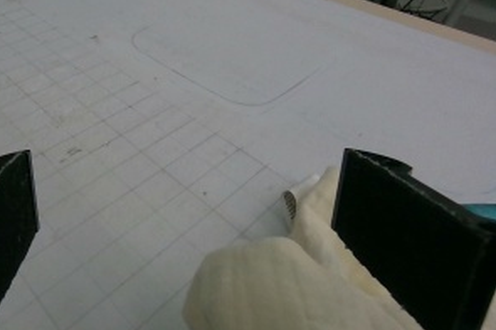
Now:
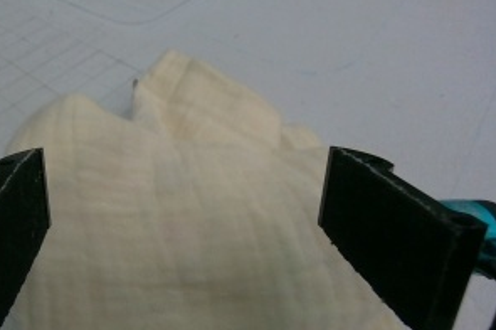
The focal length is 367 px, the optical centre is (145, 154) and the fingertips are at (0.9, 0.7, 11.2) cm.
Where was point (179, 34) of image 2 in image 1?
[298, 124]
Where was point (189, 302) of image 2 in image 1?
out of view
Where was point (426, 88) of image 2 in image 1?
out of view
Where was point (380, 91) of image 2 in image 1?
out of view
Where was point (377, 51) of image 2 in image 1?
out of view
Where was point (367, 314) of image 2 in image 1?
out of view
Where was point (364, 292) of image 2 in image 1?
out of view
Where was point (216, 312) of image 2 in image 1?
out of view
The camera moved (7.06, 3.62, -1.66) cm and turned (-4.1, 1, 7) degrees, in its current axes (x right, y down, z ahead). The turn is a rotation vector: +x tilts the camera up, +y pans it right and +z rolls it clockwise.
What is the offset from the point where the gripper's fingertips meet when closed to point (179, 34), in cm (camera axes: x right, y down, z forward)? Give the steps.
In image 1: (298, 124)
Lens distortion: small
Corrected for the turn = (298, 124) rotated by (4.1, -1, -7) degrees = (286, 80)
Shift in x = 286 - 179 = 107 px
Pixels from centre = 286 - 145 = 141 px
Depth = (focal length * move right - pixels from centre * move ahead) / shift = (367 * 7.06 - 141 * (-1.66)) / 107 = (2591.02 - (-234.06)) / 107 = 2825.08 / 107 = 26.4 cm
Right of the camera = (x - centre x) * depth / focal length = (179 - 145) * 26.4 / 367 = 2.4 cm
Down from the camera = (y - centre y) * depth / focal length = (34 - 154) * 26.4 / 367 = -8.6 cm
From the fingertips = (right, down, depth) - fingertips = (2.4, -8.6, 26.4) - (0.9, 0.7, 11.2) = (1.5, -9.3, 15.2) cm
Would closing now pinch that exact spot? no
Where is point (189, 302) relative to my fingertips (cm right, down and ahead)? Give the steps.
In image 1: out of view, so can't triangulate
Depth by eye: about 10.7 cm
Right of the camera = (x - centre x) * depth / focal length = (189 - 145) * 10.7 / 367 = 1.3 cm
Down from the camera = (y - centre y) * depth / focal length = (302 - 154) * 10.7 / 367 = 4.3 cm
From the fingertips = (right, down, depth) - fingertips = (1.3, 4.3, 10.7) - (0.9, 0.7, 11.2) = (0.4, 3.6, -0.5) cm
Would closing now pinch that exact spot? no
